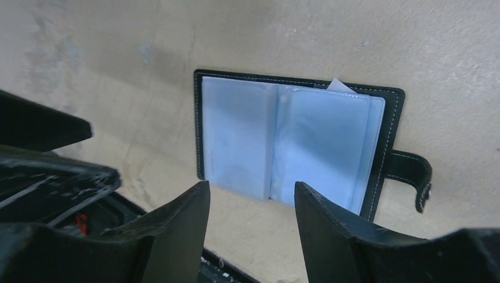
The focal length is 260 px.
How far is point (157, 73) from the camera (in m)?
0.238
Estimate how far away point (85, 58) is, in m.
0.272
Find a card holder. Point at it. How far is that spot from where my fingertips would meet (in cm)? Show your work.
Where the fingertips would meet: pixel (251, 190), depth ≈ 14.8 cm
Card holder: pixel (276, 124), depth ≈ 19.5 cm
Ahead = object depth − fingertip depth = 19.5 − 14.8 = 4.7 cm
Right of the fingertips ≈ 1.9 cm
Down from the fingertips ≈ -4.2 cm
Total distance = √(ahead² + right² + down²) = √(4.7² + 1.9² + (-4.2)²) = 6.6 cm
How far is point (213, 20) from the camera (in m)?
0.200
